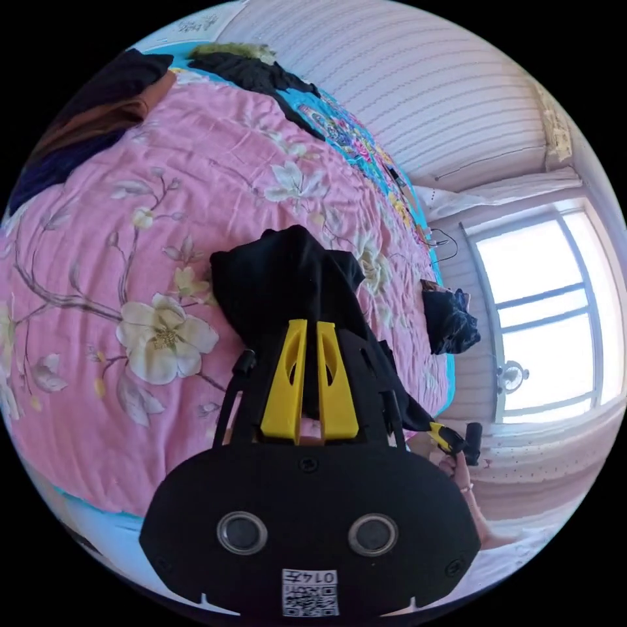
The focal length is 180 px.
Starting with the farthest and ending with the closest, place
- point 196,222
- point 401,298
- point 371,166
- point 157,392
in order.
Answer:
point 371,166 > point 401,298 > point 196,222 > point 157,392

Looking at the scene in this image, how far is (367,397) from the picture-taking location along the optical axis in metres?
0.07

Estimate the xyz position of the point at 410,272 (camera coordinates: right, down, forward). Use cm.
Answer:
(32.3, -16.5, 56.9)

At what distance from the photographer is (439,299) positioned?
60.1 cm

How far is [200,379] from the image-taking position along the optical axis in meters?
0.14

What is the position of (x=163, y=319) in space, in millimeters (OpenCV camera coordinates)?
(-130, -2, 125)

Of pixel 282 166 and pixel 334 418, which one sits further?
pixel 282 166

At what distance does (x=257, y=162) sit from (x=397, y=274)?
1.426ft

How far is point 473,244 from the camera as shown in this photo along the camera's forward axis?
136.0 centimetres

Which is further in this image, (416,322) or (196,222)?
(416,322)

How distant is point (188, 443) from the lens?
12.0cm

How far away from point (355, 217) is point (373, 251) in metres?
0.09

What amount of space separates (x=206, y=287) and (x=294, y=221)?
17.0 cm

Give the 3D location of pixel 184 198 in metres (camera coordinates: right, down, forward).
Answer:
(-0.142, -0.132, 0.141)

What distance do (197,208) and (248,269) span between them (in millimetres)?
96

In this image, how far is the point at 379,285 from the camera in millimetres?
397

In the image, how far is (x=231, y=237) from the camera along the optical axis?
180mm

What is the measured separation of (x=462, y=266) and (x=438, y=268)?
0.65m

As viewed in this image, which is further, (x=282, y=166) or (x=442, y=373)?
(x=442, y=373)

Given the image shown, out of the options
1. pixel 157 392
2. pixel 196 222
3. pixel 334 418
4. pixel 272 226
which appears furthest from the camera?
pixel 272 226

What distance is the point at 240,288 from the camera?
0.17 m

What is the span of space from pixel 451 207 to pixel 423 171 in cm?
44.1

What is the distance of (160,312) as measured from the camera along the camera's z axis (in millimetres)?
124
